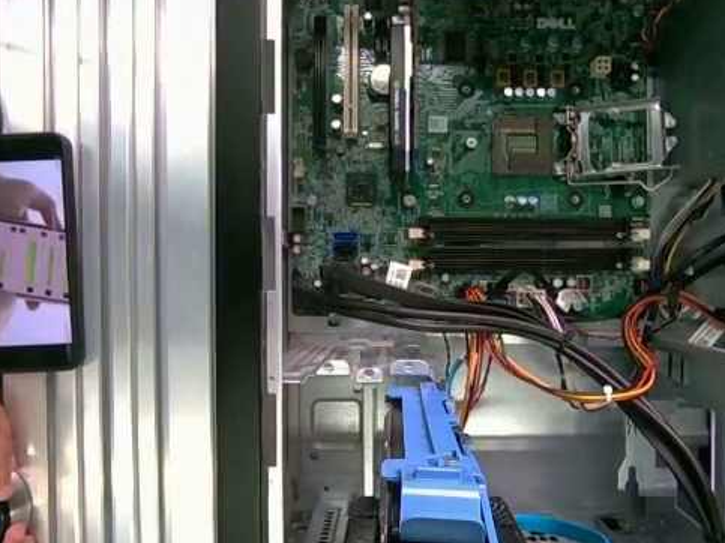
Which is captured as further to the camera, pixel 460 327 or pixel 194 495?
pixel 194 495

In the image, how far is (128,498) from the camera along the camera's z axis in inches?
16.93

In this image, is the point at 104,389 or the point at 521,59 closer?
the point at 521,59

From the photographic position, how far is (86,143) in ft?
1.43

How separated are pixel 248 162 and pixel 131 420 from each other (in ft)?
0.86

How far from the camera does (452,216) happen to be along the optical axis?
15.89 inches

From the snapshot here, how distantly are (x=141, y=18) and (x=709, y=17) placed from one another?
0.37 meters

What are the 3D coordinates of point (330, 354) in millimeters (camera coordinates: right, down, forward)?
(-18, 49, 352)

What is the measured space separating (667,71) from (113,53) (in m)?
0.38

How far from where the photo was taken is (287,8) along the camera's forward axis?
0.41 meters

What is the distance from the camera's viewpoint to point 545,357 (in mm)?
416

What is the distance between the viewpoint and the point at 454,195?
0.40 meters

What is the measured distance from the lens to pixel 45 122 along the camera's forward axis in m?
0.44

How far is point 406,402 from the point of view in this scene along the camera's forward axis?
8.45 inches

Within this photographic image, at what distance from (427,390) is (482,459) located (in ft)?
0.72

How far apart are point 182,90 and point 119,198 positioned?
8.9 cm

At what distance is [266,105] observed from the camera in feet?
0.84

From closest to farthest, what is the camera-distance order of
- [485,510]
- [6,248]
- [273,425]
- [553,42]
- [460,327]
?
[485,510]
[273,425]
[460,327]
[553,42]
[6,248]

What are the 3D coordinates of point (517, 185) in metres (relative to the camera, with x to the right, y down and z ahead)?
(0.106, -0.059, 0.402)

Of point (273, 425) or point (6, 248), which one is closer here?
point (273, 425)

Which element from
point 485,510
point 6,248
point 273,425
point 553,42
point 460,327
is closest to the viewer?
point 485,510

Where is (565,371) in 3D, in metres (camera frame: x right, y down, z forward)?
(0.122, 0.060, 0.349)

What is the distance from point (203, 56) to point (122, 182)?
0.11m
